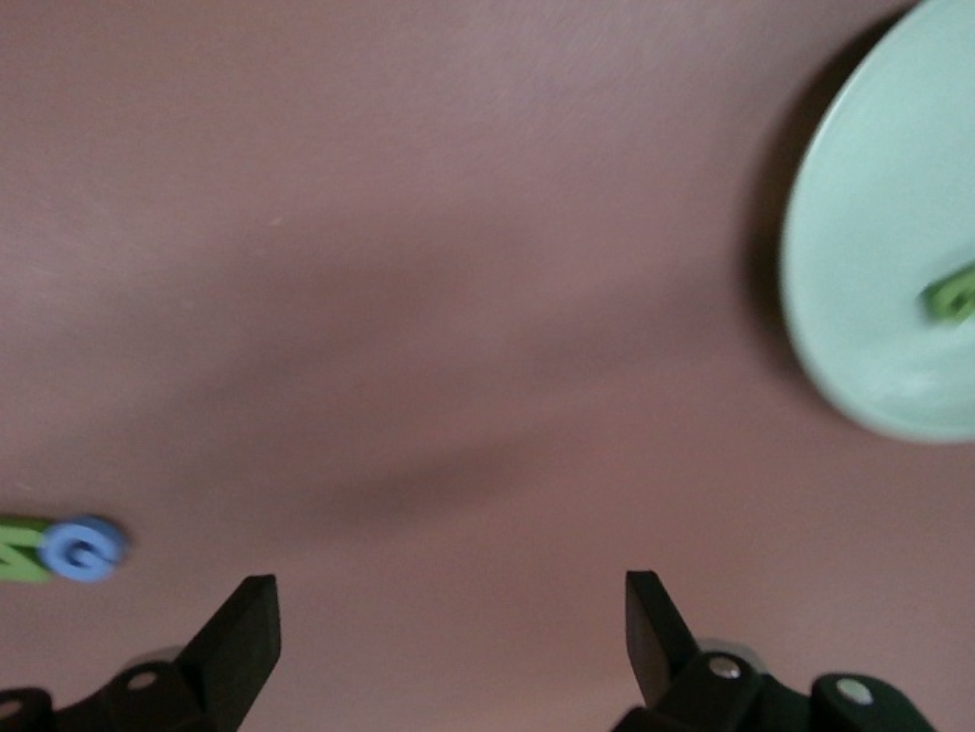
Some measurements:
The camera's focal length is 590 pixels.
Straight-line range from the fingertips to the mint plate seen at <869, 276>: 23.3 cm.
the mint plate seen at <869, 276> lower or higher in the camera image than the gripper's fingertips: Higher.
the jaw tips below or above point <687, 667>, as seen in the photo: Above.
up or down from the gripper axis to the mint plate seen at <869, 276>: Up.
